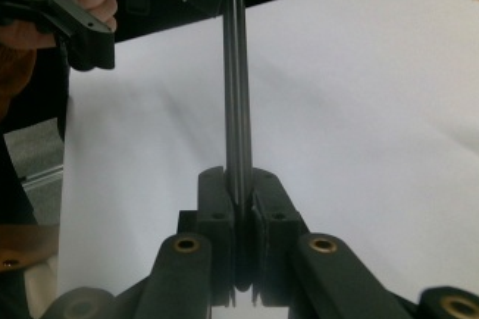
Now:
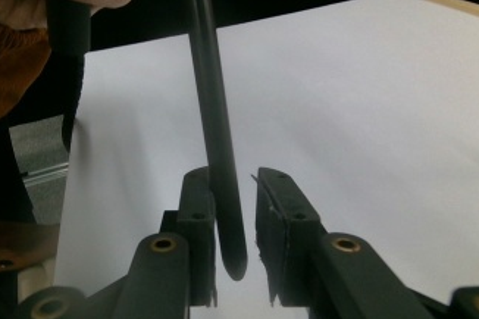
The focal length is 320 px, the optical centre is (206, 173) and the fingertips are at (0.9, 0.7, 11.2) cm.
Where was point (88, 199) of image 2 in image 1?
[85, 196]
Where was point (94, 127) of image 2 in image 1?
[87, 126]
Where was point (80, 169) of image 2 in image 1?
[74, 168]
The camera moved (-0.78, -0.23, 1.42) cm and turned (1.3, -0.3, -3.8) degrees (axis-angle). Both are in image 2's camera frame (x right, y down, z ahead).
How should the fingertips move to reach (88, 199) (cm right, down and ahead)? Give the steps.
Match in image 1: (85, 196)
Lens distortion: small
With the camera's turn undone = (85, 196) rotated by (-1.3, 0.3, 3.8) degrees = (85, 195)
Parallax in y = 195 − 199 = -4 px, too small to triangulate
Depth by eye ≈ 24.2 cm
Right of the camera = (x − centre x) × depth / focal length = (88 − 206) × 24.2 / 320 = -8.9 cm
Down from the camera = (y − centre y) × depth / focal length = (199 − 173) × 24.2 / 320 = 2.0 cm
Offset = (right, down, depth) − fingertips = (-8.9, 2.0, 24.2) − (0.9, 0.7, 11.2) = (-9.8, 1.3, 13.0) cm
Between the fingers? no
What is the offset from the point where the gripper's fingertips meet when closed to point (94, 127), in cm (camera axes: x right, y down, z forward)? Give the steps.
Match in image 1: (87, 126)
Lens distortion: small
With the camera's turn undone = (87, 126) rotated by (-1.3, 0.3, 3.8) degrees = (92, 126)
Parallax in x = 92 − 94 = -2 px, too small to triangulate
Depth by eye ≈ 31.8 cm
Right of the camera = (x − centre x) × depth / focal length = (94 − 206) × 31.8 / 320 = -11.1 cm
Down from the camera = (y − centre y) × depth / focal length = (127 − 173) × 31.8 / 320 = -4.6 cm
Offset = (right, down, depth) − fingertips = (-11.1, -4.6, 31.8) − (0.9, 0.7, 11.2) = (-12.0, -5.3, 20.6) cm
Between the fingers? no
